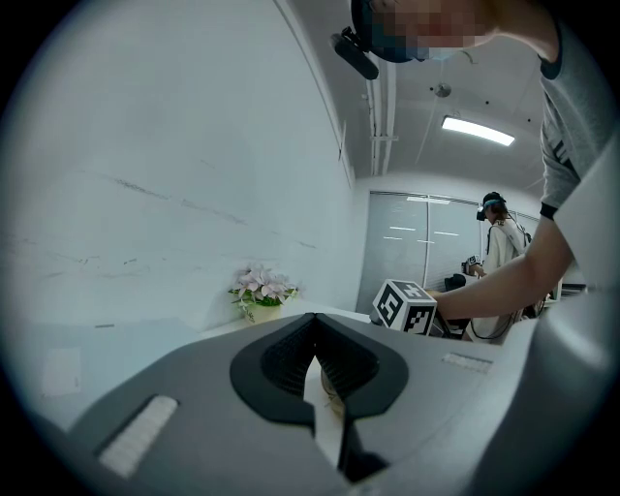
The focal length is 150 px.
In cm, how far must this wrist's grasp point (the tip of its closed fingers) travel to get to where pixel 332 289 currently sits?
157.9

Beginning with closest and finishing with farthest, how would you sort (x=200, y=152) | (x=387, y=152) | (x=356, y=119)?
1. (x=200, y=152)
2. (x=387, y=152)
3. (x=356, y=119)

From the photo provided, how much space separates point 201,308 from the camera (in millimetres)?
308

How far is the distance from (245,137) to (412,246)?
2637 mm

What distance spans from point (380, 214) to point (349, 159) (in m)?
1.07

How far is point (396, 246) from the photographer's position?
2.25 meters

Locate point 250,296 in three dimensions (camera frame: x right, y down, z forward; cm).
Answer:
(-17.3, 14.7, 39.1)

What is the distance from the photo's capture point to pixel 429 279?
201.6 centimetres

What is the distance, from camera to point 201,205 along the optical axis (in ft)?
0.96

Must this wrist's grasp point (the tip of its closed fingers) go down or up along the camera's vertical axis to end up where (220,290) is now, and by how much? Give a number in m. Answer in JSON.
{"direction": "down", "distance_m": 0.070}

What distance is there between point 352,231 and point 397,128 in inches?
82.91

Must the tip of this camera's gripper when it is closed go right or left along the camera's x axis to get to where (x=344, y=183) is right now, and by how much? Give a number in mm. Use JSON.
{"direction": "right", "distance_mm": 396}

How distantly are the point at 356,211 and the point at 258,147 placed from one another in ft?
7.52

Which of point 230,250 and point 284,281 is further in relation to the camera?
point 284,281

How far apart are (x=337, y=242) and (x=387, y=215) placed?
53.55 inches

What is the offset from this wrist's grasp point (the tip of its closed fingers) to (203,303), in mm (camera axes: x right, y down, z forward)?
(-282, 95, 204)

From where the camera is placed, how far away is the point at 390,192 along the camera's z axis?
7.682 feet

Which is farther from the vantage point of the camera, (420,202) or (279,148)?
(420,202)

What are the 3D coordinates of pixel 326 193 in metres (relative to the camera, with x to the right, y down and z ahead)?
(0.126, -0.411, 1.104)

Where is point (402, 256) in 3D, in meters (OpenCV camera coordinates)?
(1.523, 0.174, 2.210)

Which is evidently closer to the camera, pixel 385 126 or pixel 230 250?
pixel 230 250

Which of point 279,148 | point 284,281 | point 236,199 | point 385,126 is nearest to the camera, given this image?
point 236,199

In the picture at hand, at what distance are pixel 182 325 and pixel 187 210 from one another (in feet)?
0.87

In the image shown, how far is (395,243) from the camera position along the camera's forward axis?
2.26 metres

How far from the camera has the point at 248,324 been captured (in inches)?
16.41

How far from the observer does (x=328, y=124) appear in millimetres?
984

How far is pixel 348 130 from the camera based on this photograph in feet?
5.66
